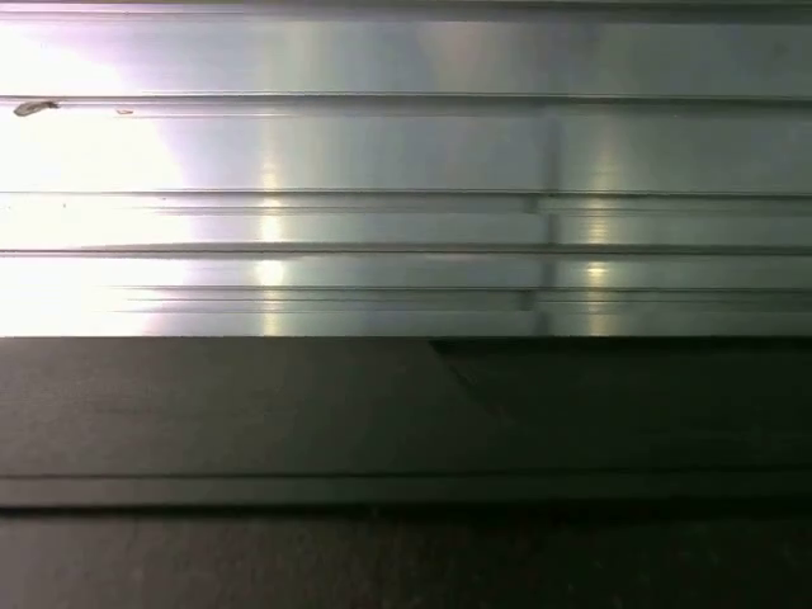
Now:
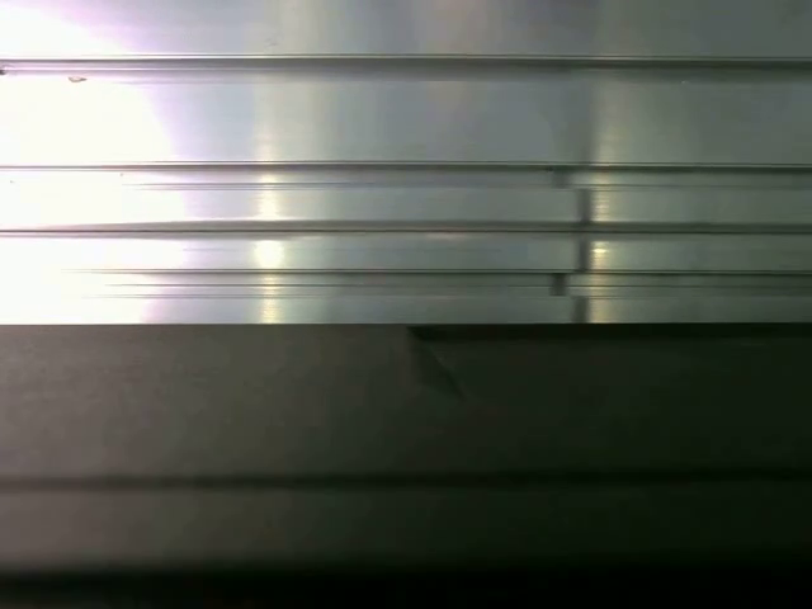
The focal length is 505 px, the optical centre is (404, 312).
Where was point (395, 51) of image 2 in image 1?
[393, 89]
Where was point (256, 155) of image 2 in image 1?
[262, 183]
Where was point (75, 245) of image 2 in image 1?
[82, 264]
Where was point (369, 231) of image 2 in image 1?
[367, 253]
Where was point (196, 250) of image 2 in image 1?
[200, 270]
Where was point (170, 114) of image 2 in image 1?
[179, 143]
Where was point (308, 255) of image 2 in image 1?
[308, 274]
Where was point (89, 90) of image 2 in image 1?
[100, 118]
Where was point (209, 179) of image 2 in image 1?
[216, 204]
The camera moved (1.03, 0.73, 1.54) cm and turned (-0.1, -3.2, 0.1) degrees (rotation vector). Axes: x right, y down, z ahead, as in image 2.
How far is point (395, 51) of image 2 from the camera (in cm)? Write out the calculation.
Match in image 1: (393, 89)
Lens distortion: small
Corrected for the turn = (393, 89) rotated by (0.1, 3.2, -0.1) degrees = (421, 88)
Shift in y = 88 − 51 = 37 px
Pixels from centre = 88 − 312 = -224 px
Depth = (focal length × move down − pixels from centre × move ahead) ÷ shift = (505 × 0.73 − (-224) × 1.54) ÷ 37 = (368.65 − (-344.96)) ÷ 37 = 713.61 ÷ 37 = 19.3 cm
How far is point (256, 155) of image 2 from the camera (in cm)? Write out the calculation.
Match in image 1: (262, 183)
Lens distortion: small
Corrected for the turn = (262, 183) rotated by (0.1, 3.2, -0.1) degrees = (292, 184)
Shift in x = 292 − 256 = 36 px
Pixels from centre = 292 − 404 = -112 px
Depth = (focal length × move right − pixels from centre × move ahead) ÷ shift = (505 × 1.03 − (-112) × 1.54) ÷ 36 = (520.15 − (-172.48)) ÷ 36 = 692.63 ÷ 36 = 19.2 cm
